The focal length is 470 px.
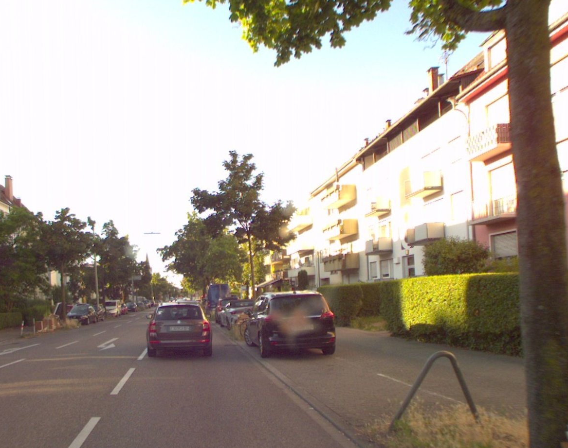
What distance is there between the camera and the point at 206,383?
804 cm

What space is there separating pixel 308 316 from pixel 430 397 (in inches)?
188

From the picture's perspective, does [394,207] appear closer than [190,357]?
No

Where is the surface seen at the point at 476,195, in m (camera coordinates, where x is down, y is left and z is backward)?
(-1.12, -8.79, -25.82)

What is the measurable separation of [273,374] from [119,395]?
330cm

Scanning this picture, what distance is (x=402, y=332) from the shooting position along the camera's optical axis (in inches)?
590

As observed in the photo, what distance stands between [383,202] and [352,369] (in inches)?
1023

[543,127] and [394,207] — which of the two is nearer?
[543,127]

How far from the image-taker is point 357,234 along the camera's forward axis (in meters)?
40.8

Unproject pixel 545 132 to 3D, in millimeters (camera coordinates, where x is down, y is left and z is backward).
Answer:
(-631, -1885, -4239)

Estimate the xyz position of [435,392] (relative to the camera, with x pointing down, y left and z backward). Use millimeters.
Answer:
(2425, -2102, -7177)

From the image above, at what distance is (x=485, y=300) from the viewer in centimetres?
1108

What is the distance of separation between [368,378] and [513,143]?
532 centimetres

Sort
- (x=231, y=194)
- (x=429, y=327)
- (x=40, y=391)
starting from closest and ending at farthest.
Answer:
(x=40, y=391) < (x=429, y=327) < (x=231, y=194)

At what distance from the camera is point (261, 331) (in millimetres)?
11229

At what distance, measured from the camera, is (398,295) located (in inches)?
586

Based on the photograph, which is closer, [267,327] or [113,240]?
[267,327]

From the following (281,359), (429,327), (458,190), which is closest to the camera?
(281,359)

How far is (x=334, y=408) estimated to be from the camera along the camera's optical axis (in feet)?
20.6

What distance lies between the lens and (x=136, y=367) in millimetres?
9748

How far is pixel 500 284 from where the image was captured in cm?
1069

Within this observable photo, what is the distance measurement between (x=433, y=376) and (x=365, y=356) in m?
3.04

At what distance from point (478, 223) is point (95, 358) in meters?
18.8
